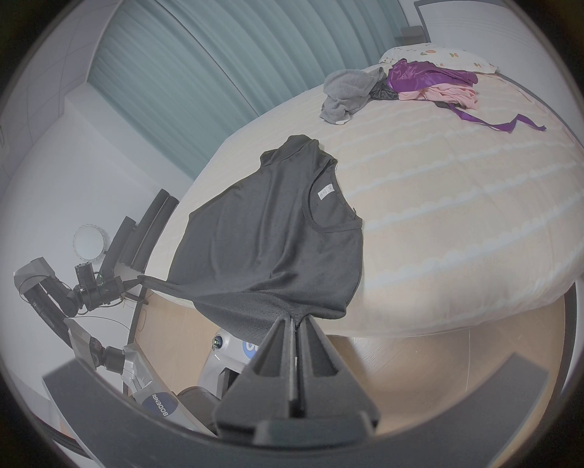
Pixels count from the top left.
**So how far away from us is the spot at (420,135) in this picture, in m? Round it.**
0.23 meters

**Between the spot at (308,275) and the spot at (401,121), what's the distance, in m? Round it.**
0.41 meters

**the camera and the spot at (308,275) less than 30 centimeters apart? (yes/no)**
yes

